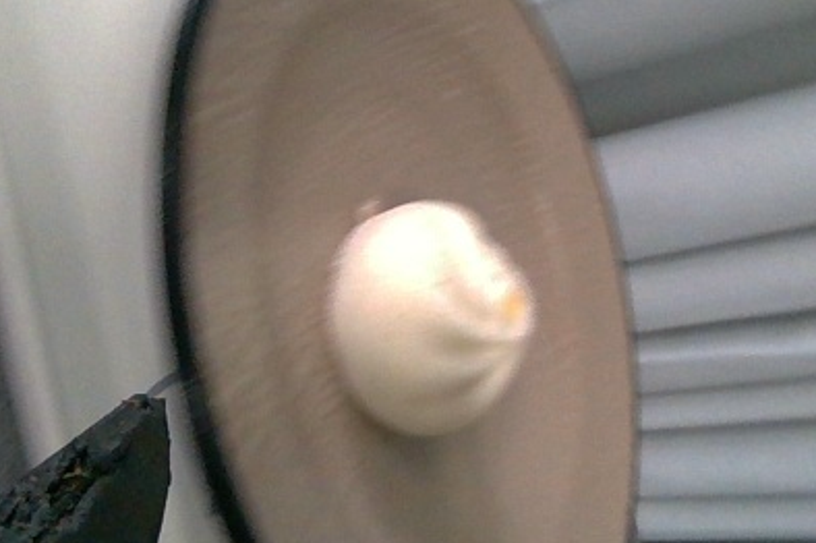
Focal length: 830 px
- L/R of the tan plate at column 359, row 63 w.r.t. gripper: left
- remaining stroke from the jaw tips to the tan plate: 14 cm
